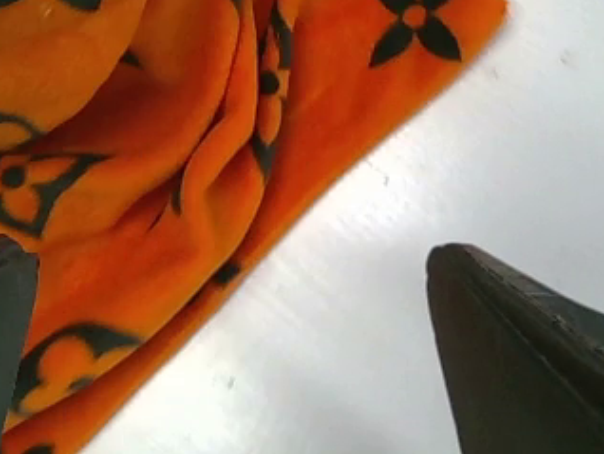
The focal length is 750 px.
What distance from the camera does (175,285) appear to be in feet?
0.994

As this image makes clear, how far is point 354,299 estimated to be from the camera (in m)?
0.326

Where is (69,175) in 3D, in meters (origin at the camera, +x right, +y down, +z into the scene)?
(-0.097, -0.021, 0.304)

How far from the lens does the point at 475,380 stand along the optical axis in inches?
4.96

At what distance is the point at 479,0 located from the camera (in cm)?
31.0

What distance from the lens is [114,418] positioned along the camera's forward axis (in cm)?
33.7

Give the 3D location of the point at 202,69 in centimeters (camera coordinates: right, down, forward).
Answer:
(-4.1, -6.4, 29.8)

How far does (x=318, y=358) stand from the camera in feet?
1.075

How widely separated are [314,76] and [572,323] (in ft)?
0.771

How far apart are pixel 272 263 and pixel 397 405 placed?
79mm

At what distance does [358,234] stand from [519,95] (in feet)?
0.295

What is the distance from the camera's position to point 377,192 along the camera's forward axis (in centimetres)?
32.5

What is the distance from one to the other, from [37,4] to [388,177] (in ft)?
0.529

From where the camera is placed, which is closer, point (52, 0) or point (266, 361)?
point (52, 0)

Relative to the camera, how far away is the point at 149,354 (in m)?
0.325

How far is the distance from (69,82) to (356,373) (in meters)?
0.168

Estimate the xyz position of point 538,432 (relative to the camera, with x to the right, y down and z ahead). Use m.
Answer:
(0.031, 0.027, 0.103)

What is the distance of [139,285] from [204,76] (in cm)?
9.0

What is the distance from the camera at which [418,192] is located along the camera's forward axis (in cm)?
32.3
